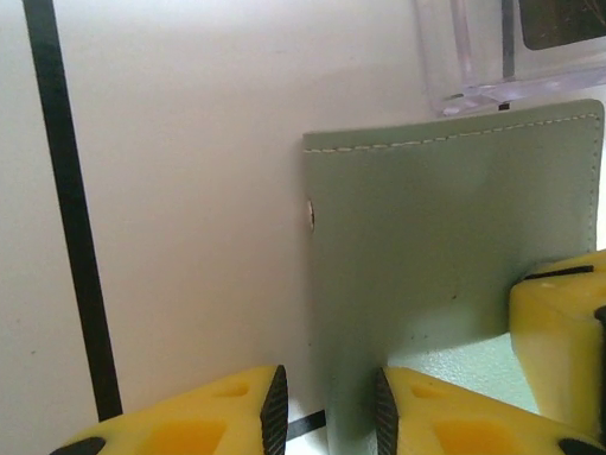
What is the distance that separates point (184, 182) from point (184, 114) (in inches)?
0.47

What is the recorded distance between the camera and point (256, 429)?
6.7 centimetres

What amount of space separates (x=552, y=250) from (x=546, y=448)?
0.056m

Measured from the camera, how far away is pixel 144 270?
8.3cm

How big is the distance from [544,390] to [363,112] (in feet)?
0.207

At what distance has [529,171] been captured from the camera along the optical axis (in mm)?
96

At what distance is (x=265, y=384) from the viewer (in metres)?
0.082

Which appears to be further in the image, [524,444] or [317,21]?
[317,21]

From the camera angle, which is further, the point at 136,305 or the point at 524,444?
the point at 136,305

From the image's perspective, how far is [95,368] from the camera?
8.2 centimetres

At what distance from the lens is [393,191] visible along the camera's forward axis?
3.40 inches

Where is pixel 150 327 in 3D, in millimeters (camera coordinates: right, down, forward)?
(-27, 18, 85)

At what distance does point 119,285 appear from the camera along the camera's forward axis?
82 millimetres

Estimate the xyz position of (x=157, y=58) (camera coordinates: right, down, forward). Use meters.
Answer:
(-0.025, -0.028, 0.079)

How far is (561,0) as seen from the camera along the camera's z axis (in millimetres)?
101

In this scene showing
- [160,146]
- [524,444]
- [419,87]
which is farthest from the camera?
[419,87]

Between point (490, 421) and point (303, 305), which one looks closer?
point (490, 421)

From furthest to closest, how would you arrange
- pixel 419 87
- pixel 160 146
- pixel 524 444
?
pixel 419 87, pixel 160 146, pixel 524 444

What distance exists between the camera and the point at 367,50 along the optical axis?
9.7 centimetres

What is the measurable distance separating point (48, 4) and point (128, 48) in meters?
0.012

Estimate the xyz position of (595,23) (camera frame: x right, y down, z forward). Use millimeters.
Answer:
(64, -45, 98)
